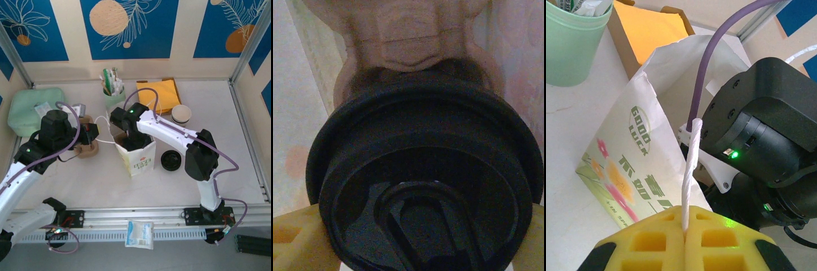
Input: How does the arm need to move the fingertips, in the gripper frame, to reach the black lid at column 425, row 159, in inches? Answer in JSON. Count right and up and forward as positive.
Output: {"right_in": 0.0, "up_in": 1.2, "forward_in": -0.3}
